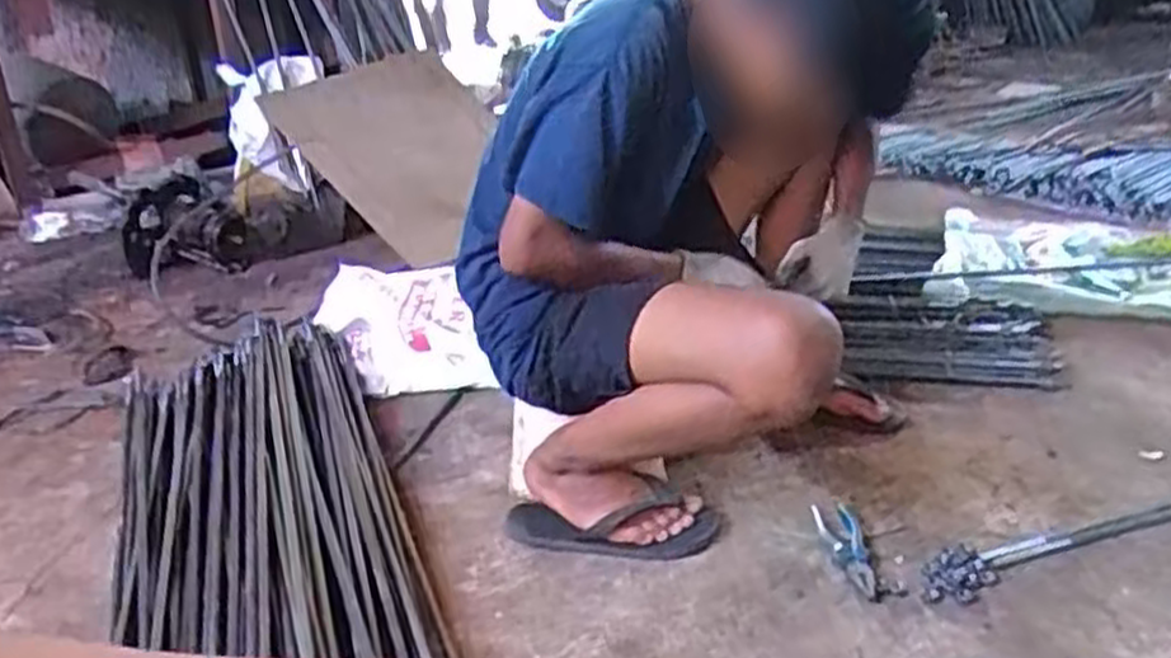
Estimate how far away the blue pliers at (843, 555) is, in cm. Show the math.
Edges: (811, 504), (875, 600)
Actual size across the view ~ 13.9 cm
Size in pixels = sqrt((875 - 811)**2 + (600 - 504)**2) = 115 px
Focal length ~ 970 px
Distance from the camera = focal length * actual size / size in pixels = 970 * 13.9 / 115 = 117.2 cm
